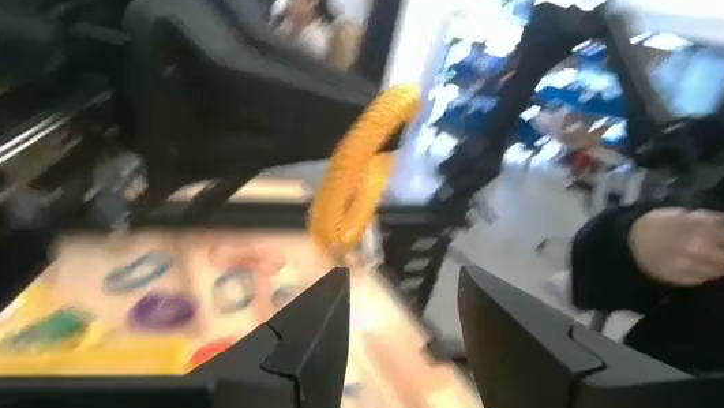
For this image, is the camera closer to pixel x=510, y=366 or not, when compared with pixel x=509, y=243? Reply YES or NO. YES
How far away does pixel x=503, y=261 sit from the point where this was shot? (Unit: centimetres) 284.3 cm
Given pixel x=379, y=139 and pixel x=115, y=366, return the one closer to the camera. Pixel x=379, y=139
